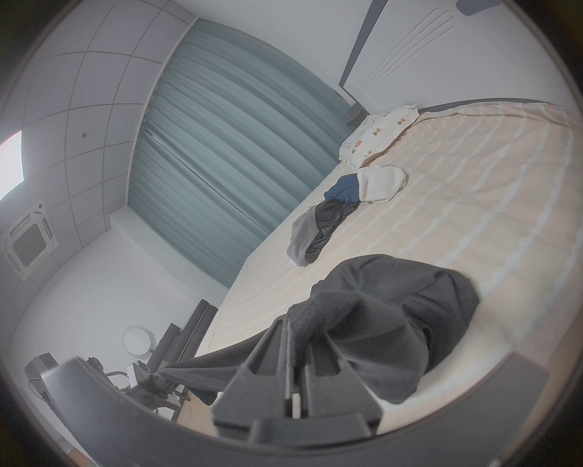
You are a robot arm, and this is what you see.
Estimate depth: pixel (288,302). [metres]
0.49 m
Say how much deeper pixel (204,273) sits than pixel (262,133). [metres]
1.23 m
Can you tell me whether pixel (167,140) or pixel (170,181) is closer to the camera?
pixel (167,140)
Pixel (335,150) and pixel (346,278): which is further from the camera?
pixel (335,150)
